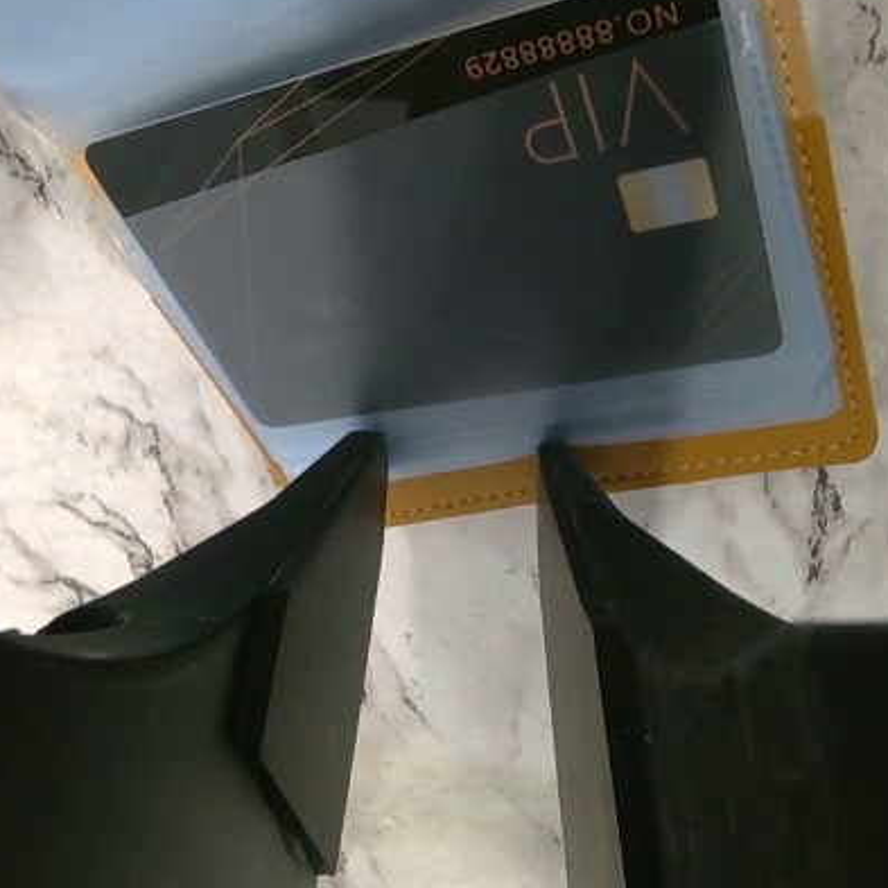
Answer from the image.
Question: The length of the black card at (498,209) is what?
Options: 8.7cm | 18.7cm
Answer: 8.7cm

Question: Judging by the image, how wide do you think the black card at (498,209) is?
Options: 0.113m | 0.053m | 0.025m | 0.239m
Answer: 0.053m

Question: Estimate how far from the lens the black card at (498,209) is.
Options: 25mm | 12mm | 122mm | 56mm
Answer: 122mm

